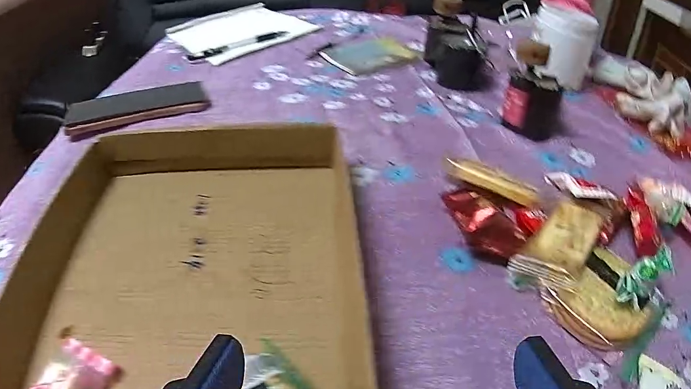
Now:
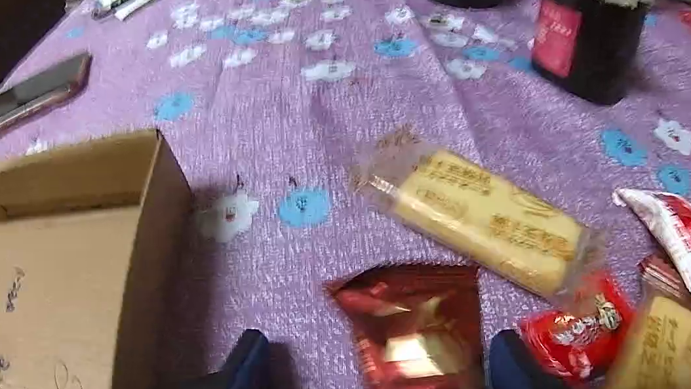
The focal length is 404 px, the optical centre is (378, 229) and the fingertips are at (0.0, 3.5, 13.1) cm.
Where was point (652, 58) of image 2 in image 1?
[571, 118]
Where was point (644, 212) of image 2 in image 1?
[559, 182]
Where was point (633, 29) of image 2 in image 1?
[558, 102]
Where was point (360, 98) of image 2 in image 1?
[417, 132]
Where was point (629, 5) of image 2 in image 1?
[554, 89]
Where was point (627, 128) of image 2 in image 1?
[553, 152]
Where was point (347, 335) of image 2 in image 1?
[446, 216]
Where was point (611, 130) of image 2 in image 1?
[544, 152]
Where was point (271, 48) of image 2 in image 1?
[353, 102]
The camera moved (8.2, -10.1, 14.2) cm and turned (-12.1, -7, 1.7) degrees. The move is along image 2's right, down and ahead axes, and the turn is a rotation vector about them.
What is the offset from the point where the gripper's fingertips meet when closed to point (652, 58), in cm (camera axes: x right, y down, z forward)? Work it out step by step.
Match in image 1: (571, 118)
Lens distortion: too large to triangulate
Depth ≈ 19.6 cm
Right of the camera ≈ 17.4 cm
Down from the camera ≈ -10.8 cm
Offset = (right, down, depth) − fingertips = (17.4, -10.8, 19.6) − (0.0, 3.5, 13.1) = (17.4, -14.3, 6.5) cm
Would the fingertips close on that exact spot? no
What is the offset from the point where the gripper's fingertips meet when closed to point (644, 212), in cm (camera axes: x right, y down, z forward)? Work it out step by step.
Match in image 1: (559, 182)
Lens distortion: noticeable, but triangulation still works here
With the camera's turn undone = (559, 182) rotated by (12.1, 7, -1.7) degrees = (631, 78)
Disparity in y = 78 − 212 = -134 px
Pixels from centre = 78 − 229 = -151 px
Depth = (focal length × move down − pixels from centre × move ahead) ÷ disparity = (404 × (-10.1) − (-151) × 14.2) ÷ (-134) = (-4080.4 − (-2144.2)) ÷ (-134) = -1936.2 ÷ (-134) = 14.4 cm
Right of the camera ≈ 11.2 cm
Down from the camera ≈ -0.7 cm
Offset = (right, down, depth) − fingertips = (11.2, -0.7, 14.4) − (0.0, 3.5, 13.1) = (11.2, -4.2, 1.3) cm
Would the fingertips close on that exact spot? no
